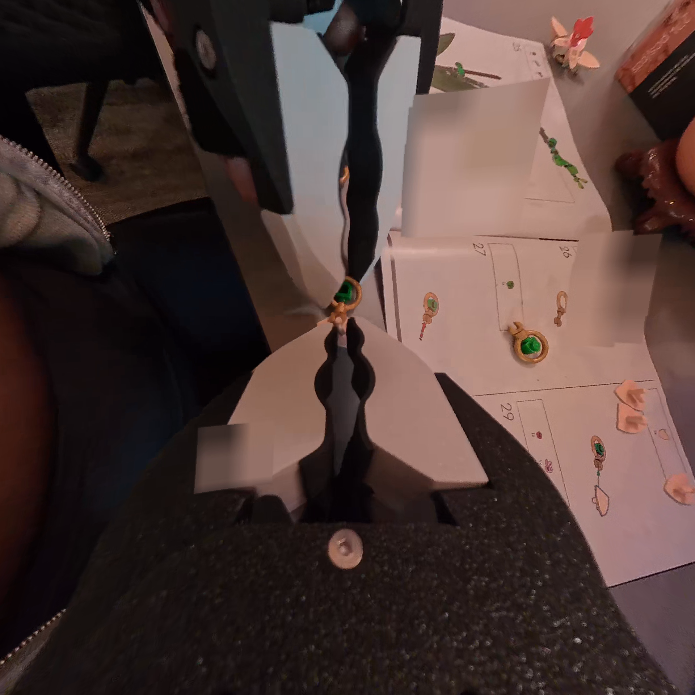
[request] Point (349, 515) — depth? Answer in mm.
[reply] 129
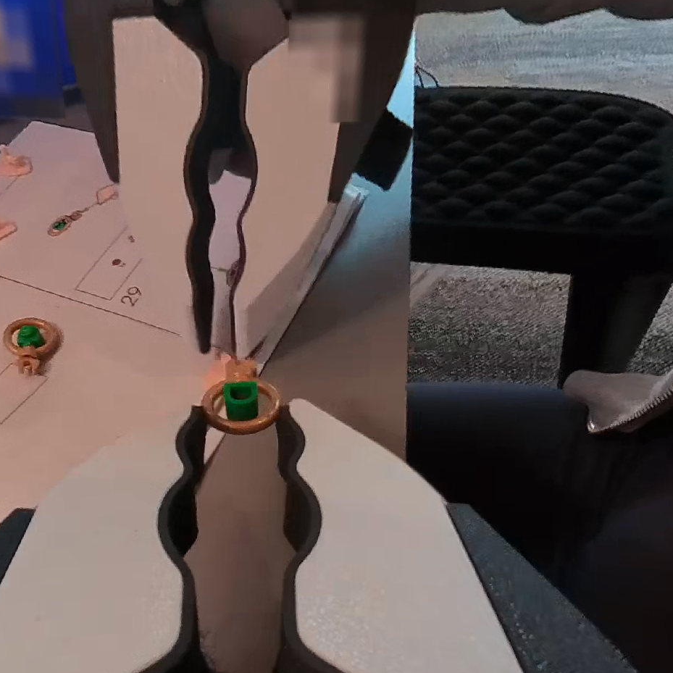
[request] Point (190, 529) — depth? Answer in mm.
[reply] 99
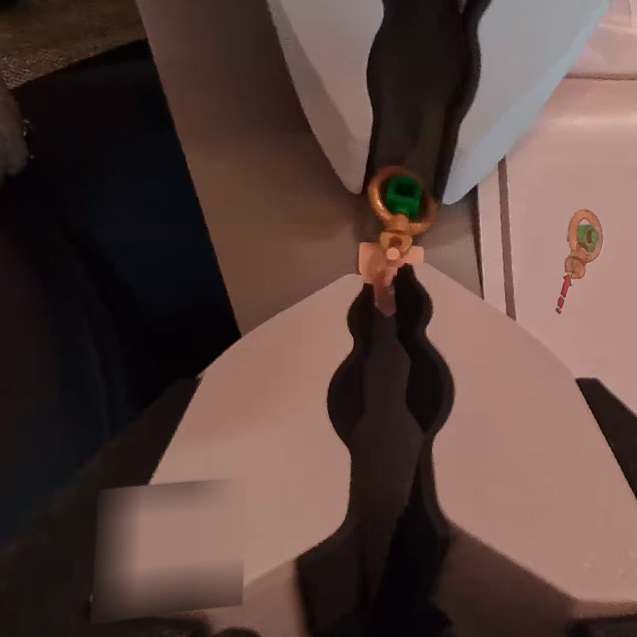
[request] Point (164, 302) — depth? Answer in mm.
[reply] 300
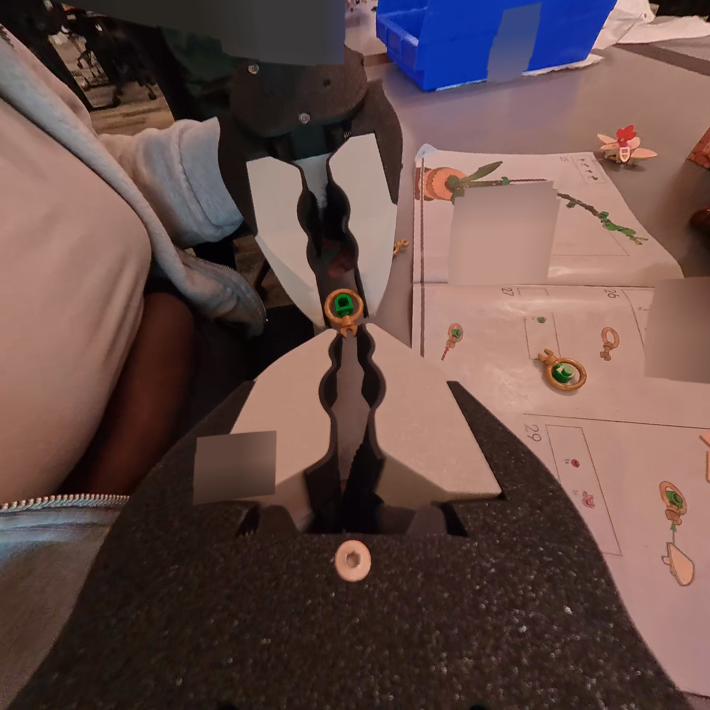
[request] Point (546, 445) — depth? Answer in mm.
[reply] 150
